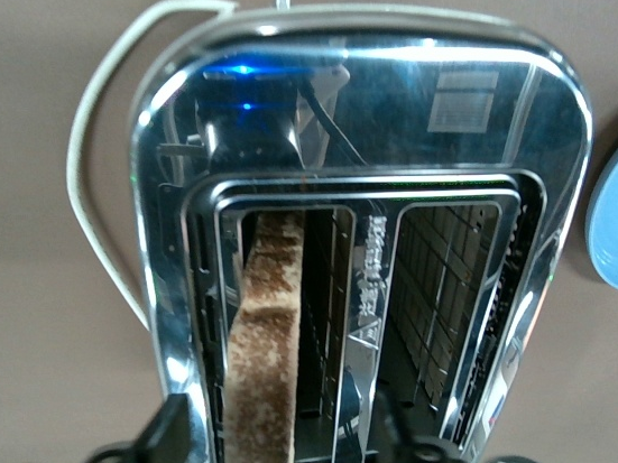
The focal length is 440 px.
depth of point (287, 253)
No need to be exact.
16 cm.
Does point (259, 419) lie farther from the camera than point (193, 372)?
No.
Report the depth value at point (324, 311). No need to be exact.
18 cm.
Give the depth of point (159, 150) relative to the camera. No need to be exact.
12 cm.
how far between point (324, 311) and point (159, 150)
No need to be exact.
9 cm.
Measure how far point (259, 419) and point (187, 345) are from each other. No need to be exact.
4 cm.
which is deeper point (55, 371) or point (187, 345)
Point (55, 371).
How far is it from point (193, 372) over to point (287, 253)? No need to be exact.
6 cm.
